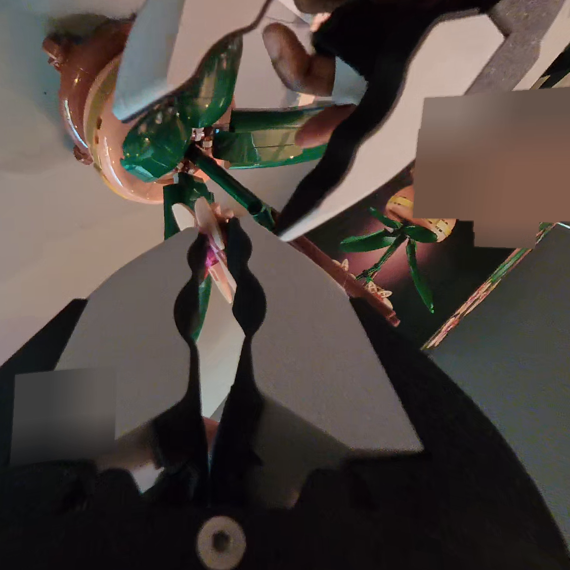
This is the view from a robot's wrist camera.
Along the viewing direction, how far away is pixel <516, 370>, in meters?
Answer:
Roughly 0.479 meters.
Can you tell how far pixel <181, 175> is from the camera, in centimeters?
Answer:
I'd estimate 18.5 centimeters.
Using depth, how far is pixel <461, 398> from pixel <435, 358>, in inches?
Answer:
roughly 17.6 inches
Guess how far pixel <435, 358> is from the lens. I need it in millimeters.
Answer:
Roughly 501 millimeters from the viewpoint.
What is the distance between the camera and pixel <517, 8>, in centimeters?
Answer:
The depth is 13.0 centimeters.
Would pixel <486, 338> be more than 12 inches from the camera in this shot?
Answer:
Yes
